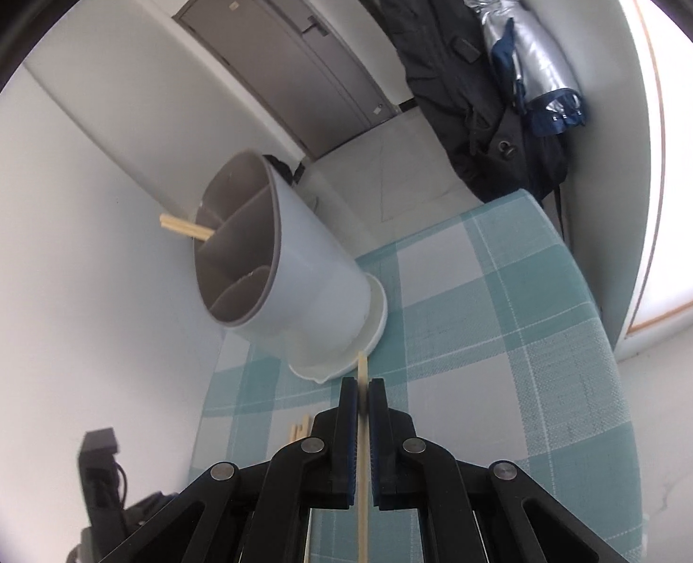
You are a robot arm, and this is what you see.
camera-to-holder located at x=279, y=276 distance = 17 centimeters
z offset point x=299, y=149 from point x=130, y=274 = 145 centimeters
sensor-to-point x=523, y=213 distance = 22 centimeters
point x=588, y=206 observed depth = 31 centimeters
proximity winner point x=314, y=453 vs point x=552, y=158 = point x=314, y=453
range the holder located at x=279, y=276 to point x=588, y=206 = 43 centimeters
